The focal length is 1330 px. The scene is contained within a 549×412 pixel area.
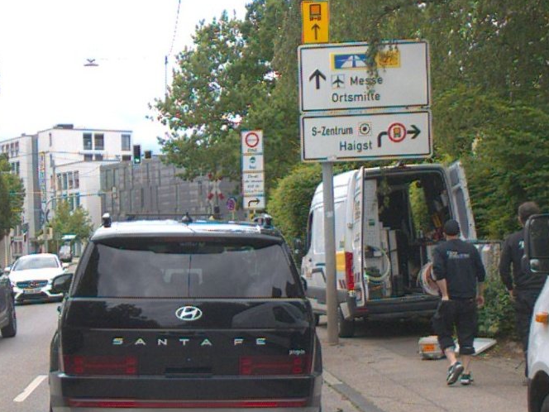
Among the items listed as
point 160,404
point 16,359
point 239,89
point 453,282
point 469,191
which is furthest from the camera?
point 239,89

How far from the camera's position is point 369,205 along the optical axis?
831 inches

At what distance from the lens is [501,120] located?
59.3ft

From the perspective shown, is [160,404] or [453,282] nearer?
[160,404]

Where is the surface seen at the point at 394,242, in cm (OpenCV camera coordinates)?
(193, 57, 2168)

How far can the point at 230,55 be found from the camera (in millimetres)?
61186

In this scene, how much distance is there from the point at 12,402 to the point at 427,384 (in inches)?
174

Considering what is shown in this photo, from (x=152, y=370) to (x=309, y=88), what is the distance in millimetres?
12888

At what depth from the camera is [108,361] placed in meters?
8.28

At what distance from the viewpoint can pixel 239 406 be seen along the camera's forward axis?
27.2ft

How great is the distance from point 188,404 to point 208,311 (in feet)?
1.88

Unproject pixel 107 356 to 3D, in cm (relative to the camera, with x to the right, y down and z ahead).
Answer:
(-104, 90, 830)

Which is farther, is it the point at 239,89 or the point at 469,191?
the point at 239,89

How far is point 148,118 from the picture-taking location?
60356 millimetres

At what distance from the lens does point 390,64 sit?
20.7m

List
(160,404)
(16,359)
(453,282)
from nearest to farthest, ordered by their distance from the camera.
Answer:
(160,404) → (453,282) → (16,359)

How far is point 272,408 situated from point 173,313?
0.85 metres

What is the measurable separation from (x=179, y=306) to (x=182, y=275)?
0.66 ft

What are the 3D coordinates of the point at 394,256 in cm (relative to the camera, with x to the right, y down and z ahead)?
(193, 77, 2161)

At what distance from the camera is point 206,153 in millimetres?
59387

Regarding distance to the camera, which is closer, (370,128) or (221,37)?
(370,128)

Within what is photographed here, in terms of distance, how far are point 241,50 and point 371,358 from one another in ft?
146

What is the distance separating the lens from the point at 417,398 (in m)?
13.3
